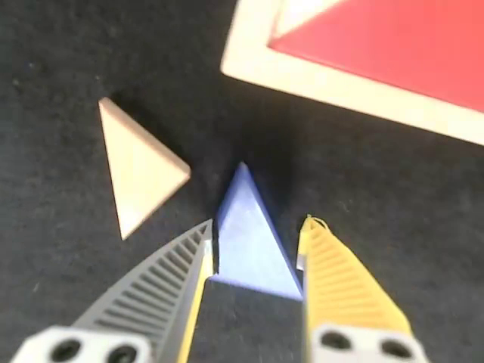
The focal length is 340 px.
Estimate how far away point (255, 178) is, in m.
0.122
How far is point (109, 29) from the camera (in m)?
0.094
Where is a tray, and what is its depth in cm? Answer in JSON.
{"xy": [333, 79], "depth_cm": 10.0}
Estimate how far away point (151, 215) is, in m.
0.126
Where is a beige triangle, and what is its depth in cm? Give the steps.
Location: (140, 169)
Endpoints: (110, 169), (179, 157)
Size in the image = √((179 - 110)² + (169 - 157)²) = 70 px
True size ≈ 2.2 cm
Distance from the camera = focal length × true size / size in the image = 340 × 2.2 / 70 = 10.7 cm
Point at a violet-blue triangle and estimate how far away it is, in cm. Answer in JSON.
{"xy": [249, 242], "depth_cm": 12.9}
